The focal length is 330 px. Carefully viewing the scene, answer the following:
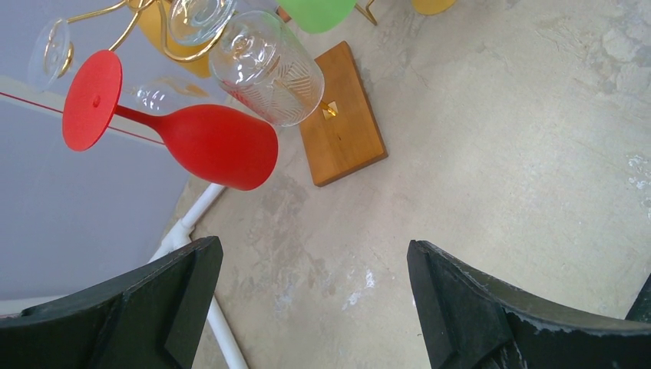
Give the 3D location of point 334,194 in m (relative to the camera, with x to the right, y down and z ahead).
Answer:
(0.006, 0.011, 0.510)

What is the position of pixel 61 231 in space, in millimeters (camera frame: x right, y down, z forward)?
(-459, 74, 556)

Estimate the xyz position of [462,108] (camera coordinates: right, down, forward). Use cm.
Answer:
(17.6, -10.5, 43.8)

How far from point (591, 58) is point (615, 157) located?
12.0 centimetres

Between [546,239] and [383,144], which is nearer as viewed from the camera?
[546,239]

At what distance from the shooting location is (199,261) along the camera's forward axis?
12.2 cm

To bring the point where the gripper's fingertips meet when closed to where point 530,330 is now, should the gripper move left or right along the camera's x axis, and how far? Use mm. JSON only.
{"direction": "right", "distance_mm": 44}

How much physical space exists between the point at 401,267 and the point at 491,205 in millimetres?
137

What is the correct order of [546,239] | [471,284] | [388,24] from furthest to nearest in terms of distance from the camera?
[388,24], [546,239], [471,284]

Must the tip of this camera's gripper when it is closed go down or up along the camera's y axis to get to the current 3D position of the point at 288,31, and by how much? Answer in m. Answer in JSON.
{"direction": "up", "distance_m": 0.144}

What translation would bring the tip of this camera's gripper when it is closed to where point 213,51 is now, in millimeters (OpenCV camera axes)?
(-68, -113, 66)

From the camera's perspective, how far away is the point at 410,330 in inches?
16.41

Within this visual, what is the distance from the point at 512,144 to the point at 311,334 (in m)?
0.38

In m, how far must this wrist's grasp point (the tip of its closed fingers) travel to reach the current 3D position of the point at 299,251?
0.38

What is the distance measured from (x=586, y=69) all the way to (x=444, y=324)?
419 millimetres

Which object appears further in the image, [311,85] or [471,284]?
[311,85]

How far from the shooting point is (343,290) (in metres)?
0.47

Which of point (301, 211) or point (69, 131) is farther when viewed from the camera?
point (301, 211)

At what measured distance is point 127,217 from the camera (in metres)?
0.63

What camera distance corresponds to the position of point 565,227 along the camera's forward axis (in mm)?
358

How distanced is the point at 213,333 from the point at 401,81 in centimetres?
50.0

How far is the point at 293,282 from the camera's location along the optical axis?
51.6 centimetres

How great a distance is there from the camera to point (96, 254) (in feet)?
2.03

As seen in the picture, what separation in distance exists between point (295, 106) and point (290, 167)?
295mm

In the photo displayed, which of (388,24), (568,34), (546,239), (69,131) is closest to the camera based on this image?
(69,131)

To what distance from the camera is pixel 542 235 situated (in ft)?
1.20

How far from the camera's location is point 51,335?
0.189 feet
